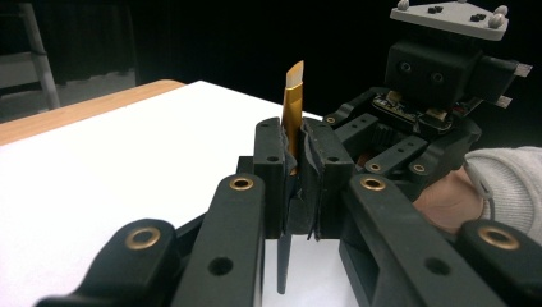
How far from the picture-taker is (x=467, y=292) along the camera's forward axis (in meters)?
0.042

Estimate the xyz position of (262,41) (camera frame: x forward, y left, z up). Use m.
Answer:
(1.027, 0.031, 0.415)

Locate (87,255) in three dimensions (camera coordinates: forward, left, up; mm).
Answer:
(221, 147, -82)

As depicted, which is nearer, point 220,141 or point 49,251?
point 49,251

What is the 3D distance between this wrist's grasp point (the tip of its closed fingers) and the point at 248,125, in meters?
0.364

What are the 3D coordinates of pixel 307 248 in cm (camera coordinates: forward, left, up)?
(25.9, -3.4, -8.9)

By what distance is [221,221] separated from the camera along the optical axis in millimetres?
62

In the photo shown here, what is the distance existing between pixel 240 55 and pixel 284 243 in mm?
1087

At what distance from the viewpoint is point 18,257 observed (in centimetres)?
21.1

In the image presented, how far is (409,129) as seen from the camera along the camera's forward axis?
17.0 centimetres

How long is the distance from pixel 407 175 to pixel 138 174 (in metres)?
0.283

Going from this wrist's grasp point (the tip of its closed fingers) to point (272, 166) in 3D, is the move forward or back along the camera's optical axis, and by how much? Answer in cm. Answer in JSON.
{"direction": "back", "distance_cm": 2.6}

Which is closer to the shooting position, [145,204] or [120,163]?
[145,204]

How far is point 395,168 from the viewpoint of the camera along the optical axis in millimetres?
140

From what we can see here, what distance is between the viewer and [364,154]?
18.7 cm

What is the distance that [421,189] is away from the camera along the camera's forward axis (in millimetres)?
139

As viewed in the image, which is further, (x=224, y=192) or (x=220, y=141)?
(x=220, y=141)

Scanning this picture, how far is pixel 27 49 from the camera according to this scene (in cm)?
146.8

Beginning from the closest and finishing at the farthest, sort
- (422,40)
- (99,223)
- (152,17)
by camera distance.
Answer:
1. (422,40)
2. (99,223)
3. (152,17)

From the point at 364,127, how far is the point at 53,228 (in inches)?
10.56

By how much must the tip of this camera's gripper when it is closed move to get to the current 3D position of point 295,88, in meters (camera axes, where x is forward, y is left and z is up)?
(0.003, -0.005, 0.021)

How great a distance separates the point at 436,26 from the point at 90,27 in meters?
2.479

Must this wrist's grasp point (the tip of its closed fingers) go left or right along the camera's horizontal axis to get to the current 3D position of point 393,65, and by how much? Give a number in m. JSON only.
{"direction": "right", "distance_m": 0.072}

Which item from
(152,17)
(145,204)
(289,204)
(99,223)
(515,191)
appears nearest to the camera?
(289,204)

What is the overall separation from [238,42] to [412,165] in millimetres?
1072

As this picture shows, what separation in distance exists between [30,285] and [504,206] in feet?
1.124

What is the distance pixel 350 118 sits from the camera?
0.185 meters
